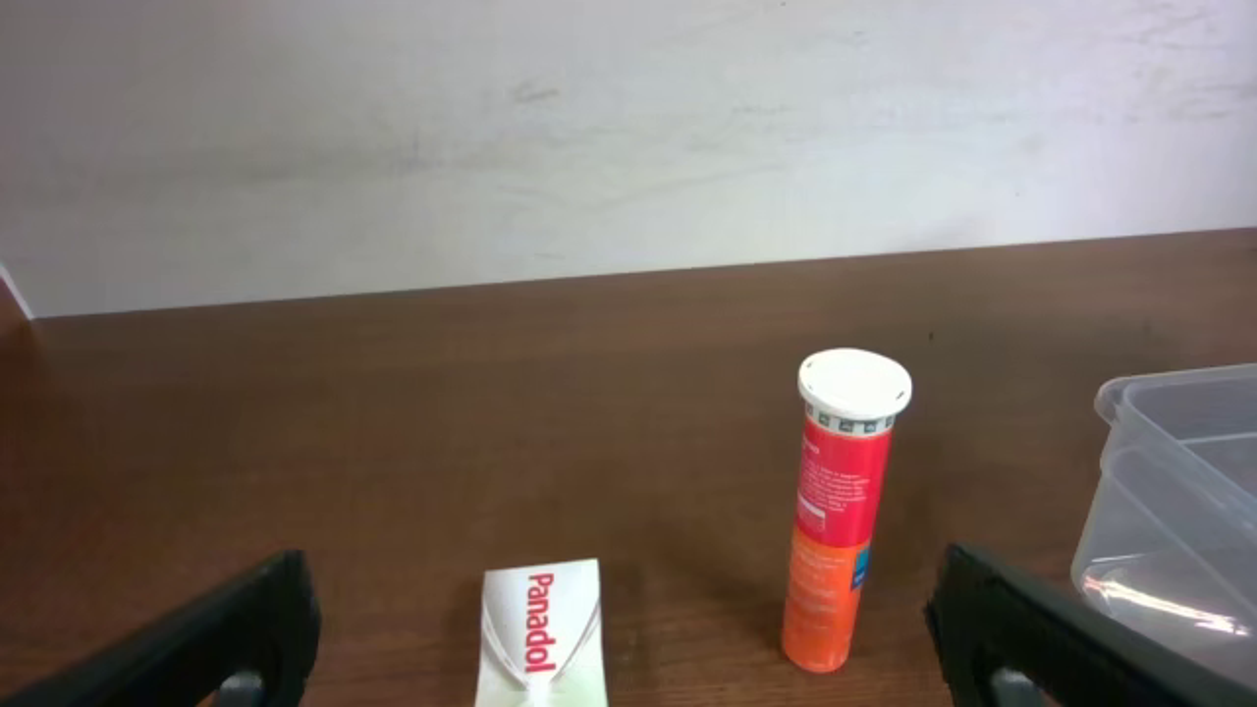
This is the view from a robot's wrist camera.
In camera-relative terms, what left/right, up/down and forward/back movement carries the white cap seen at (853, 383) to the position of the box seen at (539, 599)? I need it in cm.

left 10.7 cm / down 9.2 cm / forward 6.2 cm

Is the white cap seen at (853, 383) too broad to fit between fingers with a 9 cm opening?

no

